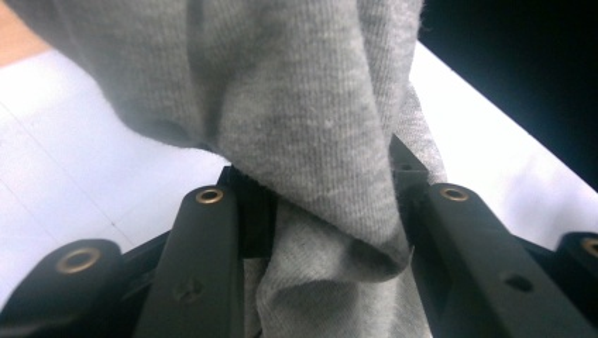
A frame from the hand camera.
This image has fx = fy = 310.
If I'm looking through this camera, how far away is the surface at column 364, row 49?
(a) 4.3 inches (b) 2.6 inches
(b)
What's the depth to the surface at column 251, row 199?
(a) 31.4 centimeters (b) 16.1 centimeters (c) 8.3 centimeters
(c)
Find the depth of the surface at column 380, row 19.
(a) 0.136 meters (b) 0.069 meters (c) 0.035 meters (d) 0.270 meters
(b)
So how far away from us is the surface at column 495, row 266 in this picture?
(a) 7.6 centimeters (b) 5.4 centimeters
(b)
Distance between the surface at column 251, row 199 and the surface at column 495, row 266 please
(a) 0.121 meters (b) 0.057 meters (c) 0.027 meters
(b)
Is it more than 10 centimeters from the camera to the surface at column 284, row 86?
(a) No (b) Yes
(a)
